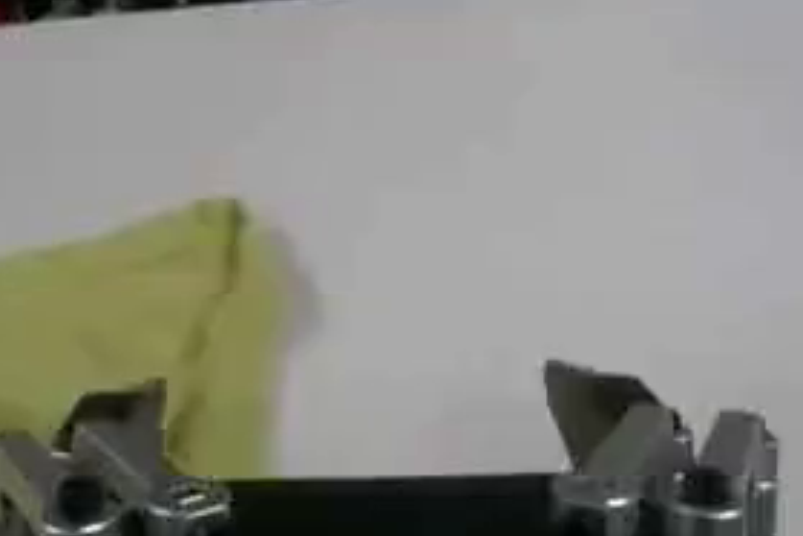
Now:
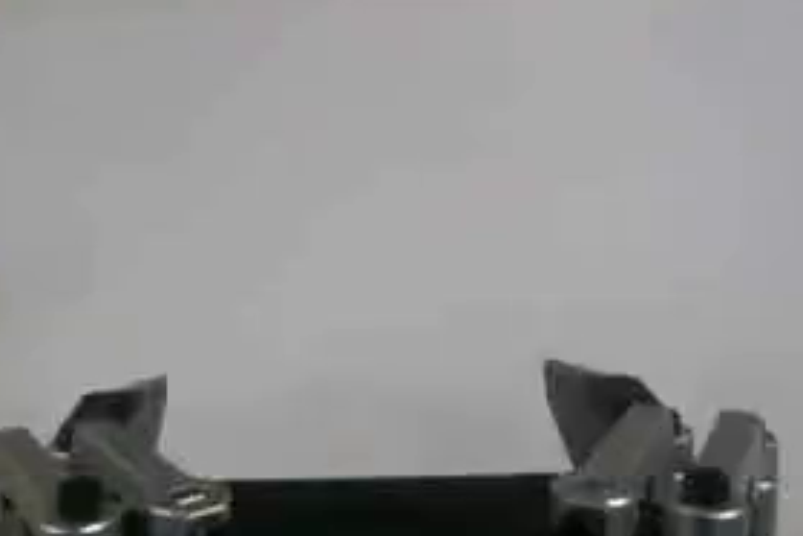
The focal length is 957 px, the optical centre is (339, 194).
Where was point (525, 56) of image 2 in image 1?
[558, 87]
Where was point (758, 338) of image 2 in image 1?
[787, 363]
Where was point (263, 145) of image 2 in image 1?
[308, 175]
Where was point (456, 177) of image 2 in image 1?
[494, 206]
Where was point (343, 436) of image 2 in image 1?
[392, 454]
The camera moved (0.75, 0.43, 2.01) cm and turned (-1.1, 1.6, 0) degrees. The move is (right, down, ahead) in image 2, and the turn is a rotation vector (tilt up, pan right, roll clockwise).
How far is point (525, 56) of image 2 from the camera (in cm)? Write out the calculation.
Match in image 1: (558, 87)
Lens distortion: small
Corrected for the turn = (558, 87) rotated by (1.1, -1.6, 0) degrees = (531, 69)
Disparity in y = 69 - 56 = 13 px
Pixels from centre = 69 - 194 = -125 px
Depth = (focal length × move down - pixels from centre × move ahead) / disparity = (957 × 0.43 - (-125) × 2.01) / 13 = (411.51 - (-251.25)) / 13 = 662.76 / 13 = 51.0 cm
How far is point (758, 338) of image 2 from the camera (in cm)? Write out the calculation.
Match in image 1: (787, 363)
Lens distortion: small
Corrected for the turn = (787, 363) rotated by (1.1, -1.6, 0) degrees = (753, 342)
Disparity in x = 753 - 758 = -5 px, too small to triangulate
Estimated depth ≈ 32.1 cm
